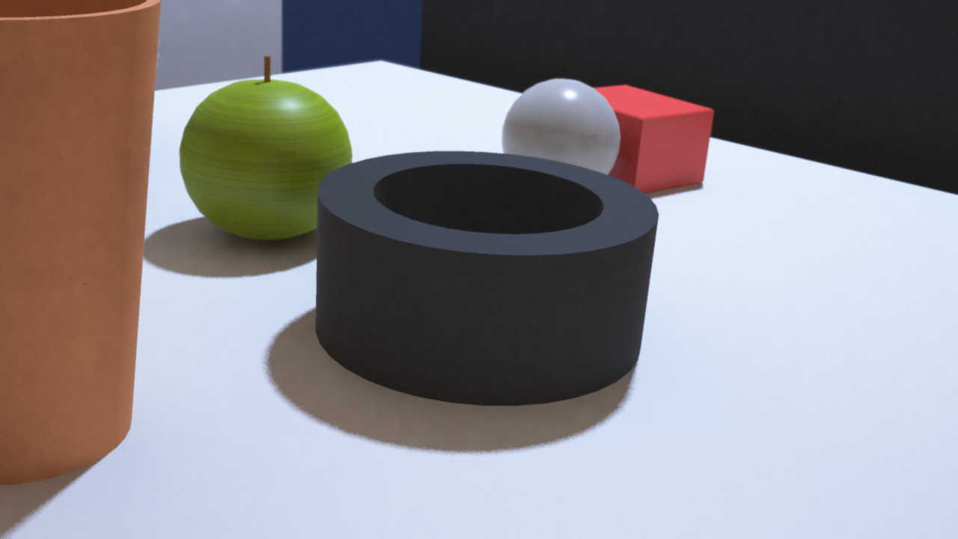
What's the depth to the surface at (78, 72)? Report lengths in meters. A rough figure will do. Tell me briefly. 0.23m or so.
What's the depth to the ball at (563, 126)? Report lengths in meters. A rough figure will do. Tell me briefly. 0.49m or so.
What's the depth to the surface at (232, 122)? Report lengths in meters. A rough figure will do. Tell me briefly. 0.40m or so.
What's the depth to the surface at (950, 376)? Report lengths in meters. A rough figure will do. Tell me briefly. 0.36m or so.
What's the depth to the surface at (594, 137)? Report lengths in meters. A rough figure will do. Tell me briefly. 0.49m or so.
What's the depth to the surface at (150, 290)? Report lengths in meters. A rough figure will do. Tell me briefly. 0.38m or so.
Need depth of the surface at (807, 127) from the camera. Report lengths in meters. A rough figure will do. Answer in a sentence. It's roughly 0.68m from the lens.
